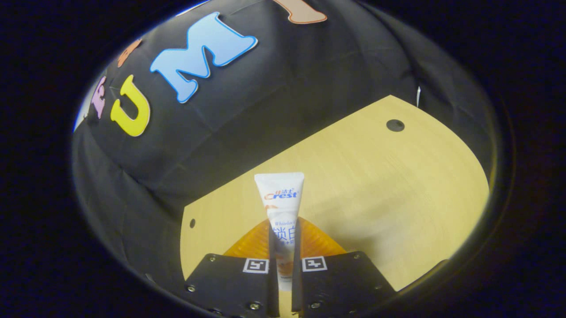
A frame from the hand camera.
1. farther from camera: the spot at pixel (373,136) or the spot at pixel (294,91)?
The spot at pixel (294,91) lies farther out.
2. I wonder if the spot at pixel (284,207) is further away from the camera than the spot at pixel (251,235).
Yes.
3. Distance of the spot at pixel (163,152) from the lens? Report lengths in centimeters.
About 45.7 cm from the camera.
4. Compute the depth difference, the spot at pixel (330,185) minus the spot at pixel (265,199). Report lengths in centimeters.
18.1 cm farther.
5. I want to know how far the spot at pixel (294,91) is from the spot at pixel (330,185). Report lengths in centimeters.
Approximately 32.8 cm.
